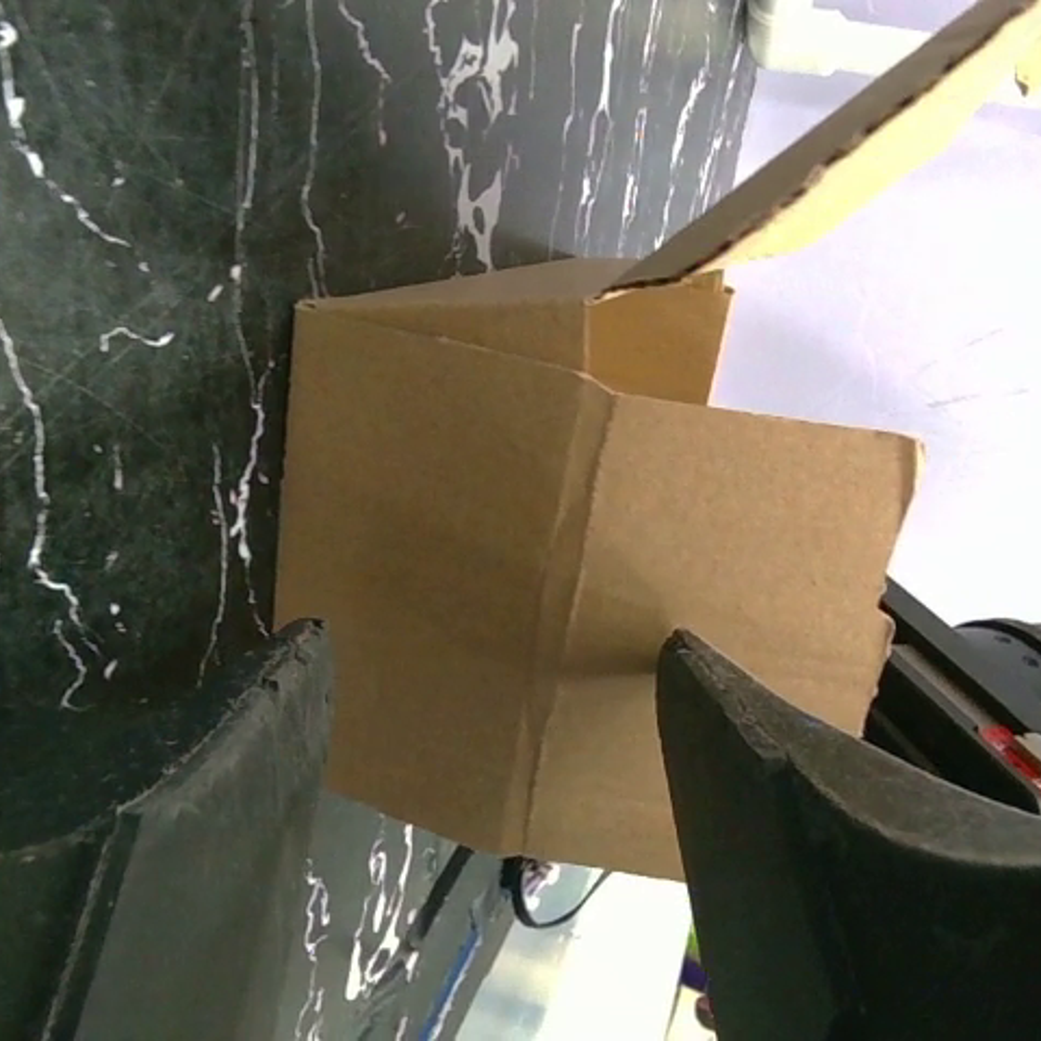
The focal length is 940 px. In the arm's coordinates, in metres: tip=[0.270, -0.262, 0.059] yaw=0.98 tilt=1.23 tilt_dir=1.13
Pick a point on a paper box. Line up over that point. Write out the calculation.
Paper box: pixel (538, 510)
Going straight down, the gripper lands at: (246, 573)
Error right in the image ≈ 0.014 m
Error up in the image ≈ 0.018 m
Image right, in the arm's axes = (cos(yaw), sin(yaw)) = (cos(0.98), sin(0.98)) = (0.557, 0.830)
Image up, in the arm's axes = (-sin(yaw), cos(yaw)) = (-0.830, 0.557)
Move = error right × image right + error up × image up = 0.014 × (0.557, 0.830) + 0.018 × (-0.830, 0.557) = (-0.007, 0.022) m
New position = tip + move = (0.270, -0.262) + (-0.007, 0.022) = (0.263, -0.240) m
Length of the move = √((-0.007)² + 0.022²) = 0.023 m
Already lined up (within 0.02 m)? 0.023 ≥ 0.02, so no
